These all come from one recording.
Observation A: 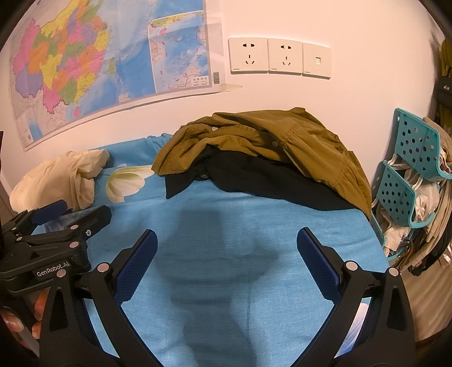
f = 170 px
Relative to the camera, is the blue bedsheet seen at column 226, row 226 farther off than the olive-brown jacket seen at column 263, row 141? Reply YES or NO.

NO

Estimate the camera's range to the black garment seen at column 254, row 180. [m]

Its depth is about 0.281 metres.

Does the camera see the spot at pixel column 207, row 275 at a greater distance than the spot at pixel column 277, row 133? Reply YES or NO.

NO

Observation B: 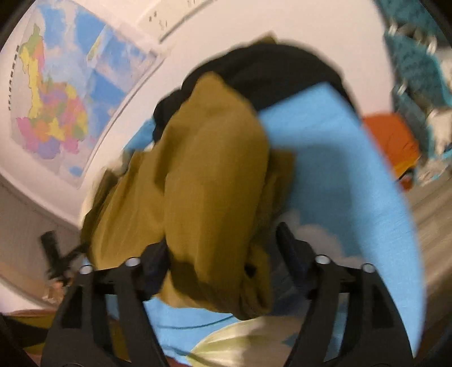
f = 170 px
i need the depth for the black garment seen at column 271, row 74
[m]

Its depth is about 0.203 metres.

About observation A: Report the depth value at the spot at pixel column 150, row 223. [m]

Approximately 0.255 metres.

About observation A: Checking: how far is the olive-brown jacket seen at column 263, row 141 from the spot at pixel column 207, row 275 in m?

Looks like 0.220 metres.

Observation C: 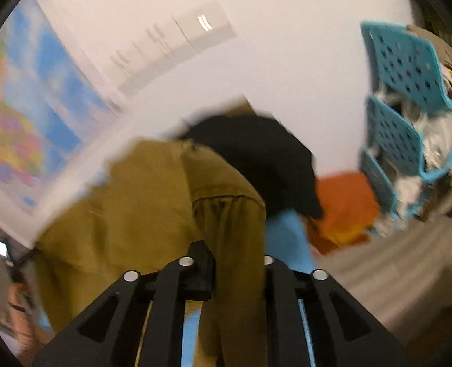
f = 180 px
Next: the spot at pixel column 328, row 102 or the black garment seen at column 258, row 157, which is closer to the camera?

the black garment seen at column 258, row 157

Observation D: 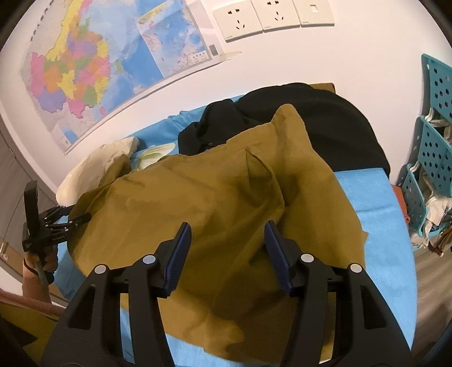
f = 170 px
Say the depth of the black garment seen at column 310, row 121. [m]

0.228 metres, roughly.

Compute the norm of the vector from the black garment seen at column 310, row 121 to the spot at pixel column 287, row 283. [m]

They're about 0.234 metres apart.

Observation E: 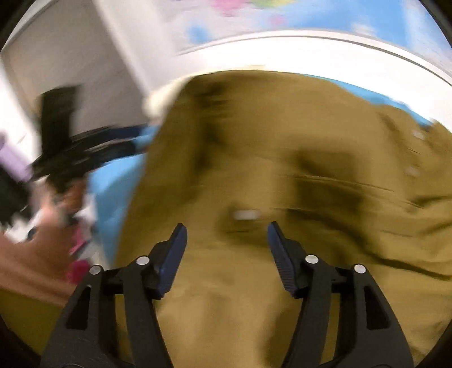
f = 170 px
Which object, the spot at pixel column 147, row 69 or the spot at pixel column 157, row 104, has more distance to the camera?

The spot at pixel column 147, row 69 is further away.

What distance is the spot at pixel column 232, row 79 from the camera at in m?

It's roughly 0.234 metres from the lens.

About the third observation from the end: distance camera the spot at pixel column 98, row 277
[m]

Maybe 0.232 metres.

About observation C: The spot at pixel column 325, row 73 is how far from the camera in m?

About 0.326 metres.

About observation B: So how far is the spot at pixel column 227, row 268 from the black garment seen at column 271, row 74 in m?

About 0.237 metres apart.

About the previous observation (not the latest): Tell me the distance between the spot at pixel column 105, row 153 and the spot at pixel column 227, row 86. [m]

0.369 metres or so.

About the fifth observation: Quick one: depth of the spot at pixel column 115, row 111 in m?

The spot at pixel column 115, row 111 sits about 1.152 metres away.

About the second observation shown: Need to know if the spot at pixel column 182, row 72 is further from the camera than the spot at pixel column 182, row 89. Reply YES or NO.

YES

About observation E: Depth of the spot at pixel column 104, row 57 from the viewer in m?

Around 0.863 metres.

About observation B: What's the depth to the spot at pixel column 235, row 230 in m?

Roughly 0.090 metres.

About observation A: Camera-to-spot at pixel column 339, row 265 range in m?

Looks like 0.066 metres.

